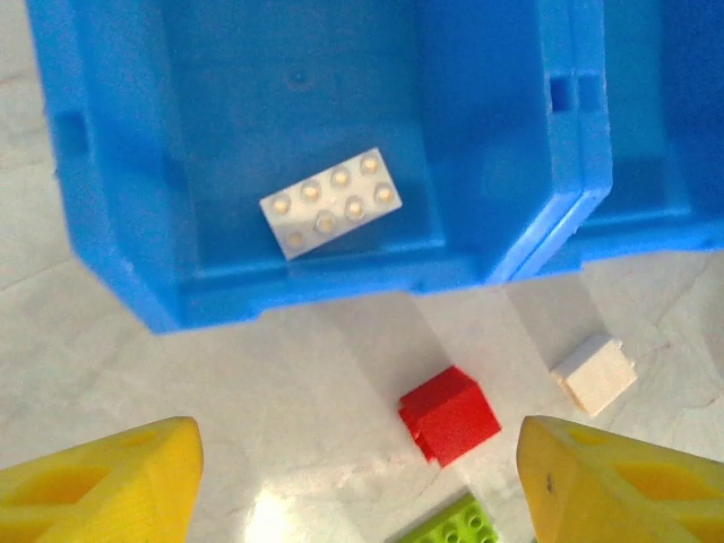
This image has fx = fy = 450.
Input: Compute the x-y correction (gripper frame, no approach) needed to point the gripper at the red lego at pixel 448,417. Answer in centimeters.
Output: 4.7 cm right; 9.5 cm down
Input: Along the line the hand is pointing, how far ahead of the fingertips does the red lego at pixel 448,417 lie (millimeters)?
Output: Approximately 104 mm
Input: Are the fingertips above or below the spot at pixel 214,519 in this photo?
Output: Above
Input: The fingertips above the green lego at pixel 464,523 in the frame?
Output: Yes
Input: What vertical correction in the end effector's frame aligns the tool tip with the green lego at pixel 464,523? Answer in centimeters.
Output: 17.5 cm down
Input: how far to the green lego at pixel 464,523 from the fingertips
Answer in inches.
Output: Approximately 8.3 in
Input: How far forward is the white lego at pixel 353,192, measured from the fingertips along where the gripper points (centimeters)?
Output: Approximately 14.5 cm
